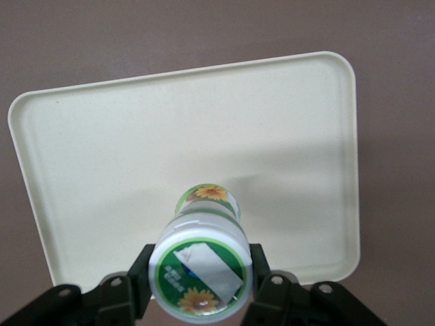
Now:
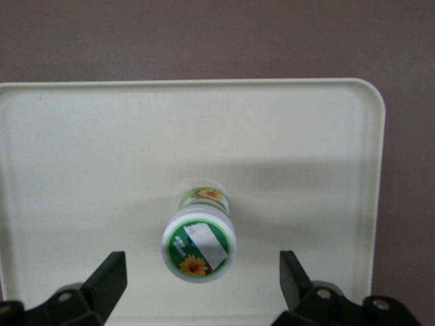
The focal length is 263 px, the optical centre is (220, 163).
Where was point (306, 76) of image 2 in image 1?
[281, 55]
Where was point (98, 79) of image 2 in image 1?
[103, 80]
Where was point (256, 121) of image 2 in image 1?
[241, 100]
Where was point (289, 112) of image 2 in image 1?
[270, 88]
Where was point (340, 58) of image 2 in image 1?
[310, 34]
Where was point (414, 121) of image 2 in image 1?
[385, 83]
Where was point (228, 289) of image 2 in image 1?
hidden
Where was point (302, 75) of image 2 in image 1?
[277, 54]
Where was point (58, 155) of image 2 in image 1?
[77, 148]
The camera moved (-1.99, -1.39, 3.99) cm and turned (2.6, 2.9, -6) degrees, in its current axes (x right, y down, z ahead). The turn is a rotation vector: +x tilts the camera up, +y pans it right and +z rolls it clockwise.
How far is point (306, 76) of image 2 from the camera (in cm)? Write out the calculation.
In image 1: (281, 55)
Lens distortion: small
With the camera's turn undone = (281, 55) rotated by (-2.6, -2.9, 6) degrees = (276, 76)
Disparity in x = 276 - 306 = -30 px
Pixels from centre = 276 - 220 = 56 px
Depth = (focal length * move right - pixels from centre * move ahead) / disparity = (263 * (-1.99) - 56 * 3.99) / (-30) = (-523.37 - 223.44) / (-30) = -746.81 / (-30) = 24.9 cm
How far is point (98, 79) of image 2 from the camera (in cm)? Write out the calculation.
In image 1: (103, 80)
Lens distortion: small
With the camera's turn undone = (103, 80) rotated by (-2.6, -2.9, 6) degrees = (97, 79)
Disparity in x = 97 - 98 = -1 px, too small to triangulate
Estimated depth ≈ 25.0 cm
